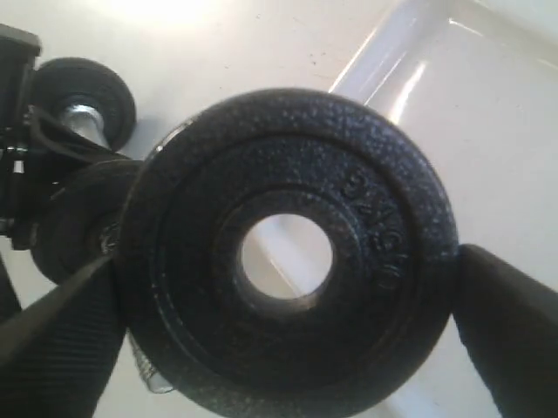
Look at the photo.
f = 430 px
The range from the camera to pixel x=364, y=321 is 10.1 centimetres.
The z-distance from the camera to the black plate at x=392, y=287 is 10.0 centimetres.
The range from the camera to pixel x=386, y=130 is 9.7 centimetres.
